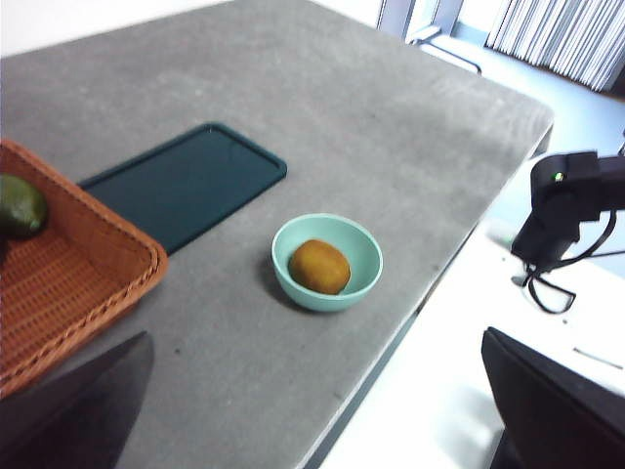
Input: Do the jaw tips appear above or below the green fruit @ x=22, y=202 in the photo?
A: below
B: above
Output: A
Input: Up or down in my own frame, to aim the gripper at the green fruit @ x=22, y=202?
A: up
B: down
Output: B
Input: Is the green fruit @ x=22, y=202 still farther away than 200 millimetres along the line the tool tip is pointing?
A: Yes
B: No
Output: A
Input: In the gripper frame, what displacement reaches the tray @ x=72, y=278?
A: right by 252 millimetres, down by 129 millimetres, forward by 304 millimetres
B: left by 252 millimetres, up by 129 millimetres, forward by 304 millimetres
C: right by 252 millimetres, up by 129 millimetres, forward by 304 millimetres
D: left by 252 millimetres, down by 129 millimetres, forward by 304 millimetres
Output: D
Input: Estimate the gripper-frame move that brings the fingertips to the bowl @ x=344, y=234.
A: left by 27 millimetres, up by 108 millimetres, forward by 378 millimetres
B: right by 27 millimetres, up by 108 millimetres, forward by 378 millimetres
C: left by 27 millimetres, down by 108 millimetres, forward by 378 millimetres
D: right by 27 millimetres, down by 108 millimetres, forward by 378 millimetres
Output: D
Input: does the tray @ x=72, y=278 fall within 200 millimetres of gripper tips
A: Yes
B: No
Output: B
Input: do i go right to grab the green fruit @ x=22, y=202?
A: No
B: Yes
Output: A
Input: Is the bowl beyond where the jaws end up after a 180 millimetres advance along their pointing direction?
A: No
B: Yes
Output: B
